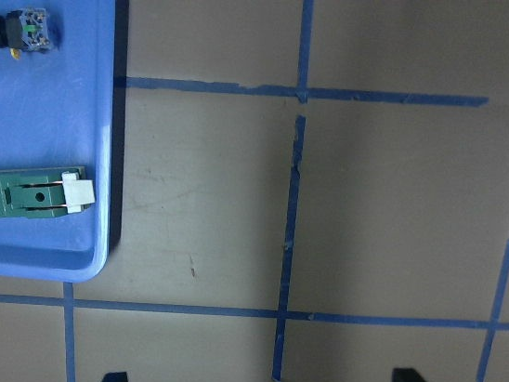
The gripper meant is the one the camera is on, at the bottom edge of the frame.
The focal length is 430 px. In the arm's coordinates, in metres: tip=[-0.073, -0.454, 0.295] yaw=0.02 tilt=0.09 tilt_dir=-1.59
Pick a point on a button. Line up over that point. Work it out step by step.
Button: pixel (9, 30)
Where the gripper would land: (237, 220)
Offset right in the image ~ -0.202 m
Offset up in the image ~ 0.187 m
Image right, in the arm's axes = (cos(yaw), sin(yaw)) = (cos(0.02), sin(0.02)) = (1.000, 0.020)
Image up, in the arm's axes = (-sin(yaw), cos(yaw)) = (-0.020, 1.000)
Move = offset right * image right + offset up * image up = -0.202 * (1.000, 0.020) + 0.187 * (-0.020, 1.000) = (-0.206, 0.183) m
New position = tip + move = (-0.073, -0.454) + (-0.206, 0.183) = (-0.279, -0.271) m
Length of the move = sqrt((-0.206)**2 + 0.183**2) = 0.276 m
Lined up before moving (within 0.02 m)? 0.276 >= 0.02, so no
